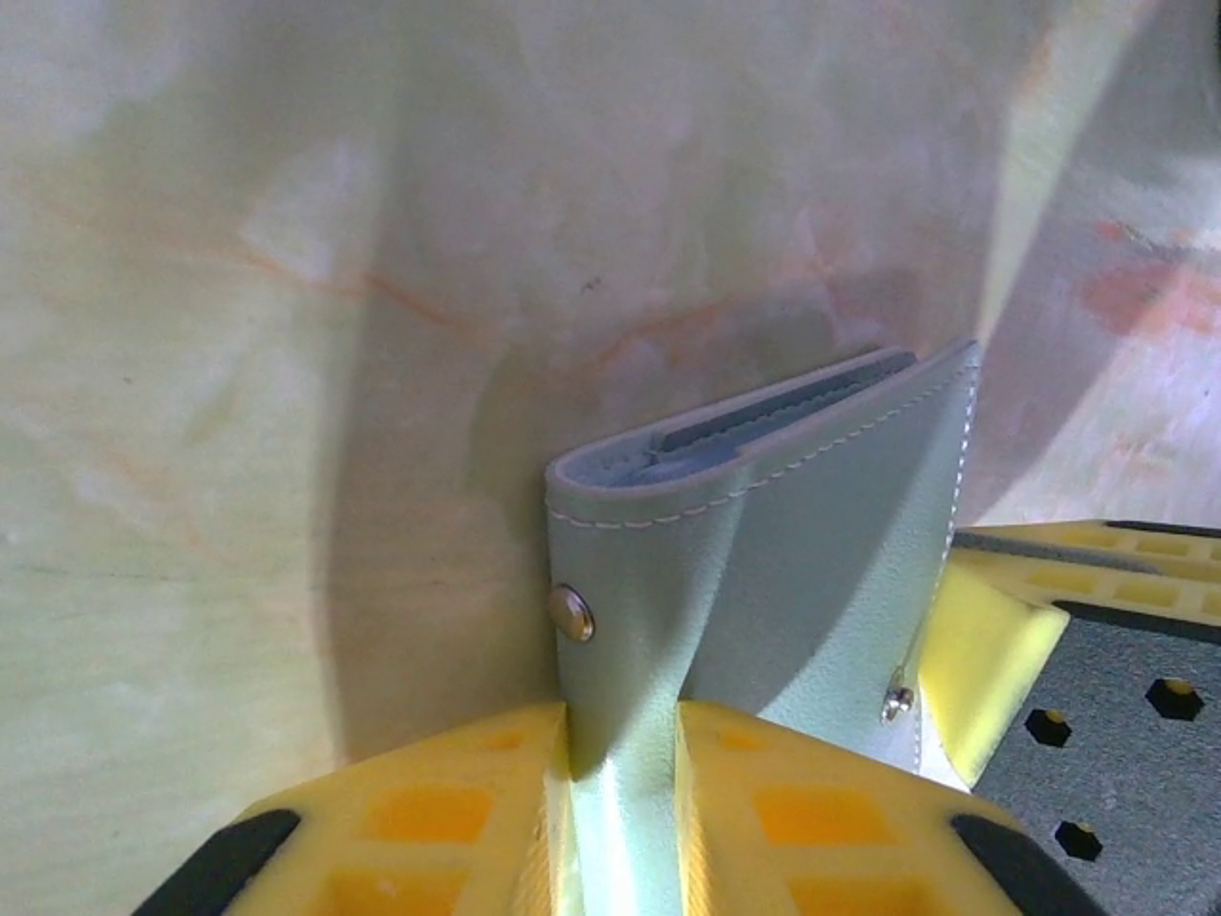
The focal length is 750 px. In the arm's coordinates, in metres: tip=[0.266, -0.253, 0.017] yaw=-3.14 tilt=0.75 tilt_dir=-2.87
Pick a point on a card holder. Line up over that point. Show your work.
Card holder: pixel (802, 554)
Spot straight below the gripper: (619, 691)
Offset right in the picture ≈ 0.024 m
Offset up in the picture ≈ 0.016 m
Picture right, in the arm's axes = (cos(yaw), sin(yaw)) = (cos(-3.14), sin(-3.14)) = (-1.000, -0.002)
Picture up, in the arm's axes = (-sin(yaw), cos(yaw)) = (0.002, -1.000)
Move = offset right × picture right + offset up × picture up = 0.024 × (-1.000, -0.002) + 0.016 × (0.002, -1.000) = (-0.024, -0.016) m
Target = tip + move = (0.266, -0.253) + (-0.024, -0.016) = (0.242, -0.269) m
Distance to move = √((-0.024)² + (-0.016)²) = 0.029 m
Lined up before the move (within 0.02 m)? 0.029 ≥ 0.02, so no
